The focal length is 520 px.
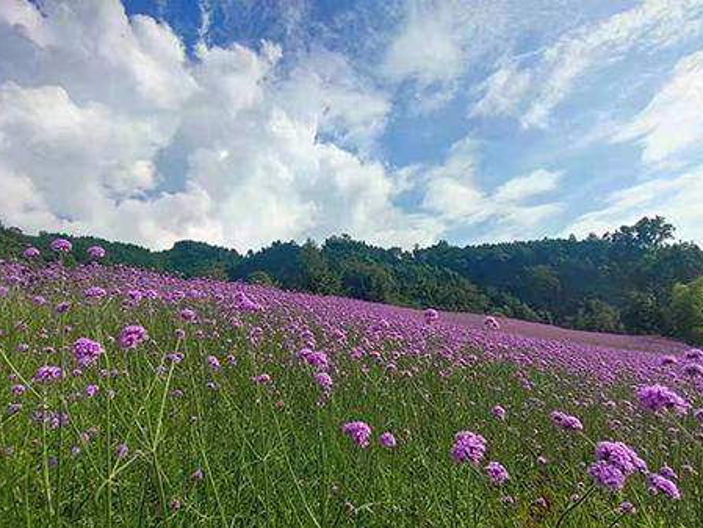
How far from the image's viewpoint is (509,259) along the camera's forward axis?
2469 inches

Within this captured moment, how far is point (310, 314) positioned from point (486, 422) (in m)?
4.62

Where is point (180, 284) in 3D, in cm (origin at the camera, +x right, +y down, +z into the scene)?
(-295, 36, 911)

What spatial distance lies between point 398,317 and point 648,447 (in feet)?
26.5

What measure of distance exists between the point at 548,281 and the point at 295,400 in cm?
5451

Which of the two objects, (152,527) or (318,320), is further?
(318,320)

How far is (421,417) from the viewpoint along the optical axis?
470 cm

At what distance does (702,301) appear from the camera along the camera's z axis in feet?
100.0

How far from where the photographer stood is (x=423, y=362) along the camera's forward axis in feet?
22.0

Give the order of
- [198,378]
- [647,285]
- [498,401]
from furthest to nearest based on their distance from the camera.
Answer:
1. [647,285]
2. [498,401]
3. [198,378]

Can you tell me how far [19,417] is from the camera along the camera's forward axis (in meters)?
3.54

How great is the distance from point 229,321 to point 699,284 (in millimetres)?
34475

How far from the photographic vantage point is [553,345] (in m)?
12.1

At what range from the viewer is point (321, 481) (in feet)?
8.64

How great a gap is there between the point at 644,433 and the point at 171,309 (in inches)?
240

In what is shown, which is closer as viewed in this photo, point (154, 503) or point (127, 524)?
point (127, 524)

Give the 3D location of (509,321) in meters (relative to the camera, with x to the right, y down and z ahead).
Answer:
(6.95, 2.55, 22.31)

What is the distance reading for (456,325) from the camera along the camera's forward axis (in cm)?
1411

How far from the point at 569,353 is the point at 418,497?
8777 mm

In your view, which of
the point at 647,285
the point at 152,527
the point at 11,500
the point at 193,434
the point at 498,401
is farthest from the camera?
the point at 647,285

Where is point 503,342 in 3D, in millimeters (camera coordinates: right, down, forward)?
(3189, 1645, 10663)

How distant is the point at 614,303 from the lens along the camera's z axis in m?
52.8

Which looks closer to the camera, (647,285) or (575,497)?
(575,497)
